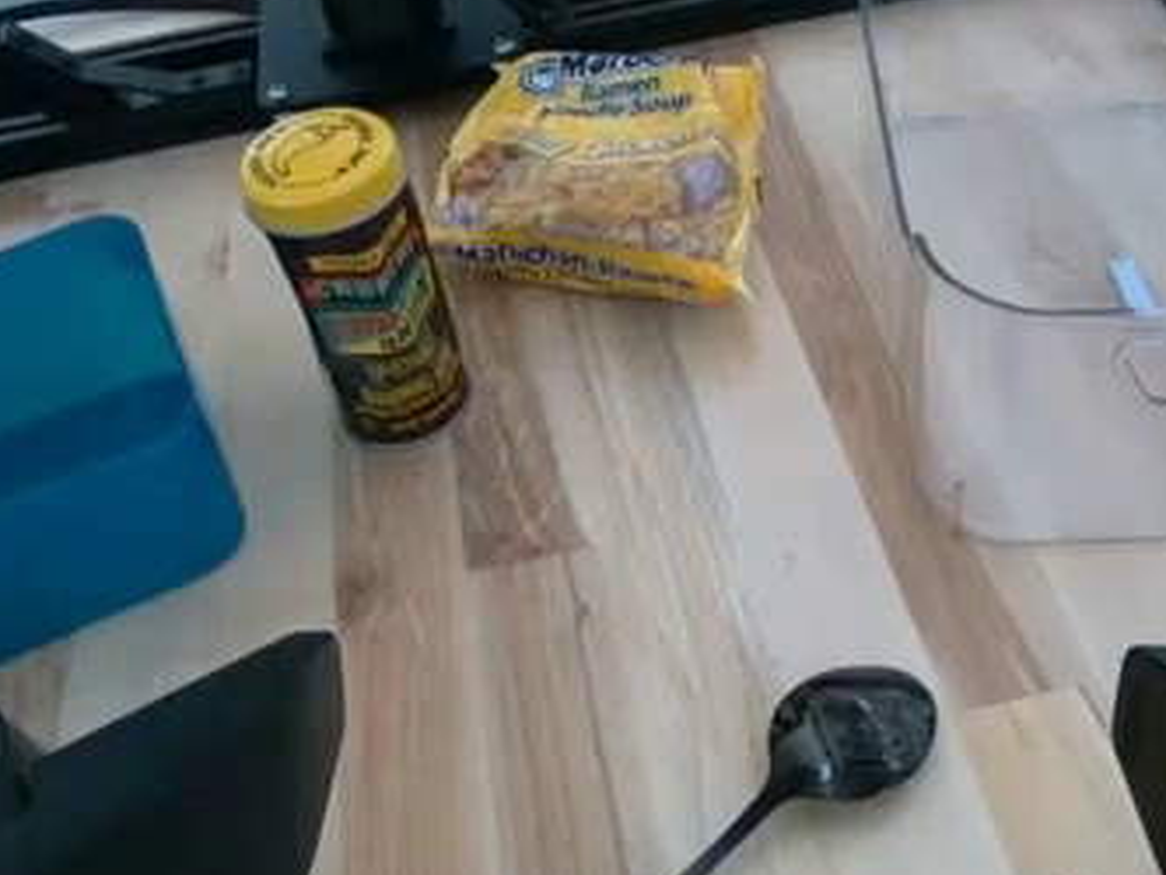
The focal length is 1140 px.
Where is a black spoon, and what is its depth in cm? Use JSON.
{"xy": [852, 722], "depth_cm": 31.5}
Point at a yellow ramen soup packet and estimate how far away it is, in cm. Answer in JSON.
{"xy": [597, 190], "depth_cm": 42.3}
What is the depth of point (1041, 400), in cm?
30.2
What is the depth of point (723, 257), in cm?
41.8
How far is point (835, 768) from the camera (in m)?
0.31
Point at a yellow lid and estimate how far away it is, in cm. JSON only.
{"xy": [323, 162], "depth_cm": 33.9}
